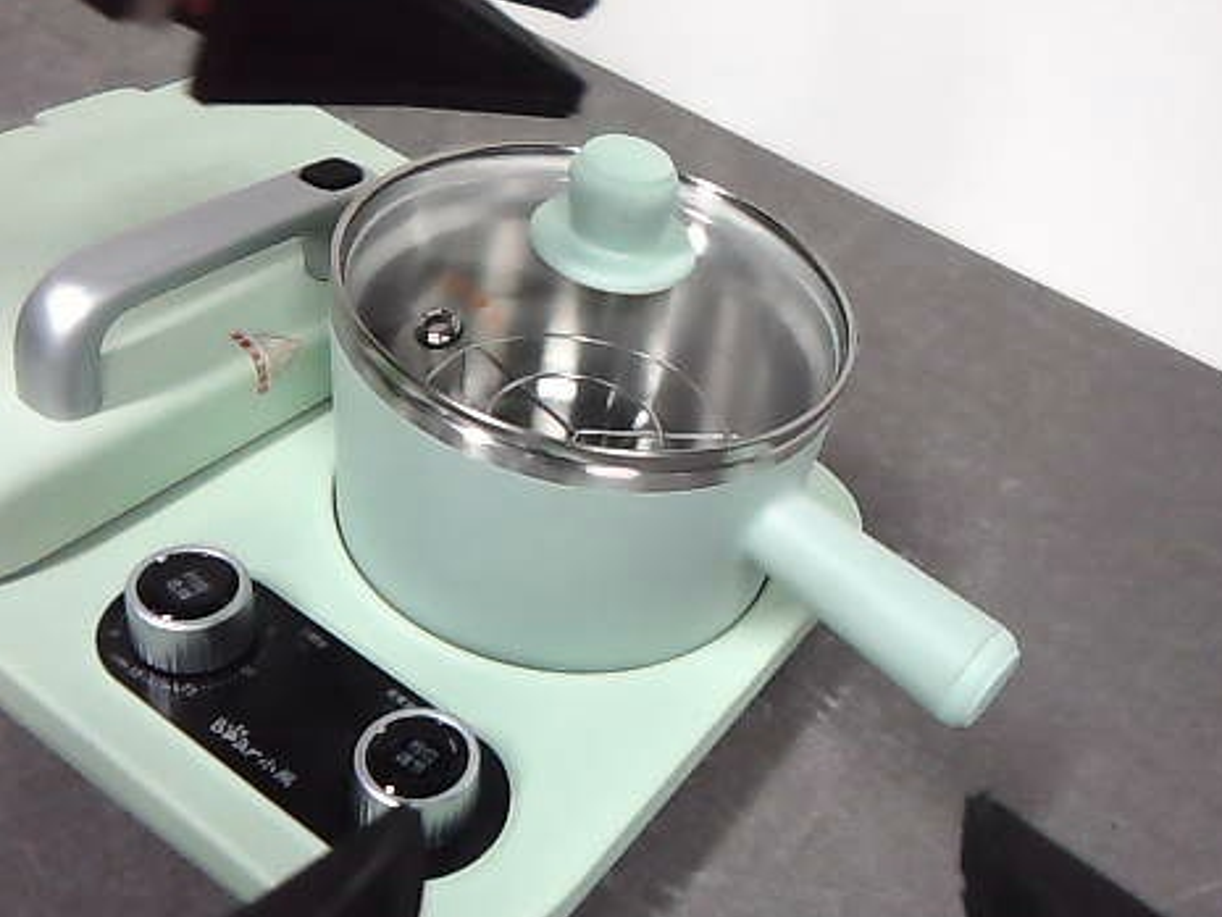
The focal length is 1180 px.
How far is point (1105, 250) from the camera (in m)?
0.705
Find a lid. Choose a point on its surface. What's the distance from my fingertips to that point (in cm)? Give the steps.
Where the fingertips would meet: at (701, 840), depth ≈ 12.3 cm
Lid: at (584, 258), depth ≈ 33.7 cm
Forward = object depth - fingertip depth = 33.7 - 12.3 = 21.4 cm
Right of the fingertips ≈ -3.1 cm
Down from the fingertips ≈ -11.4 cm
Total distance = √(forward² + right² + down²) = √(21.4² + (-3.1)² + (-11.4)²) = 24.4 cm
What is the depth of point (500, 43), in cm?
30.6
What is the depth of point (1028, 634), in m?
0.509
